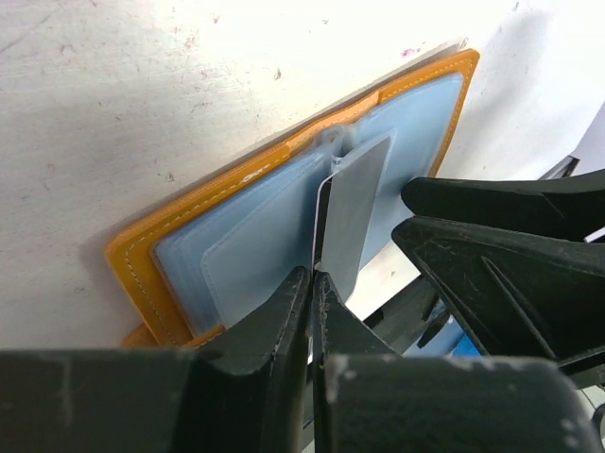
How far off is the spot at pixel <96, 101> from whoever took this picture? 8.4 cm
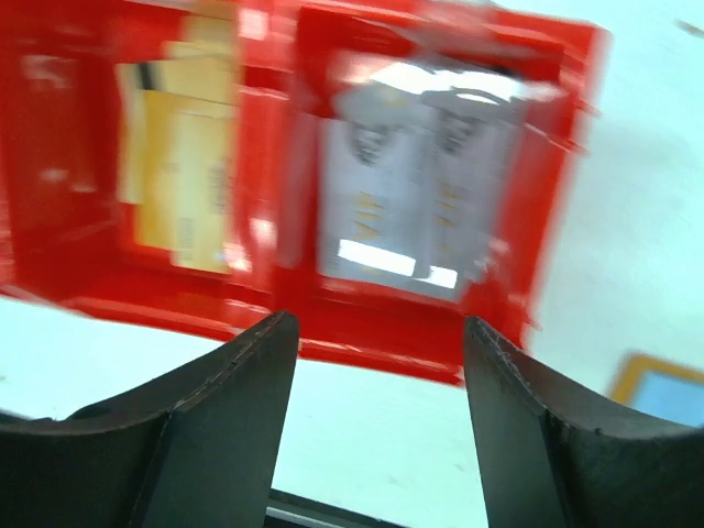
How far off is the spot at pixel <650, 382> from whoever took this picture? 26.9 cm
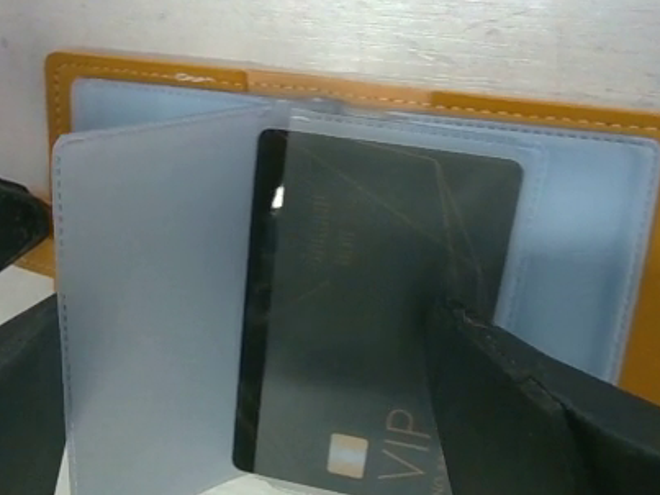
How far off is the spot at pixel <385, 341> from whoever took this picture? 16.6 cm
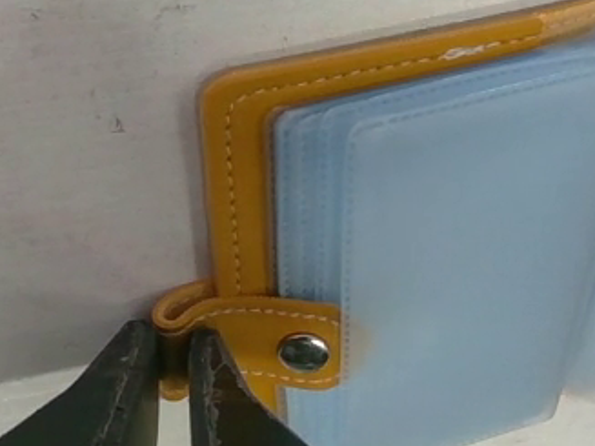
How far off is the spot at pixel <42, 283> from whoever took this picture? 13.3 cm
